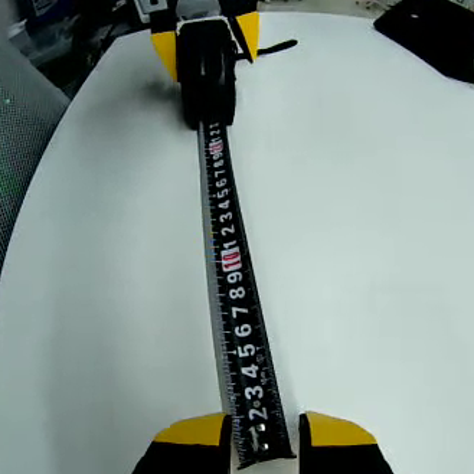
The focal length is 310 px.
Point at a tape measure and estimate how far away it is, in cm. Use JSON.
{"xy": [241, 343], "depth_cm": 14.3}
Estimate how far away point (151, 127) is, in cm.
24.3
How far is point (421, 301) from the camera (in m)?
0.162
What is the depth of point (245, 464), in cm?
11.3
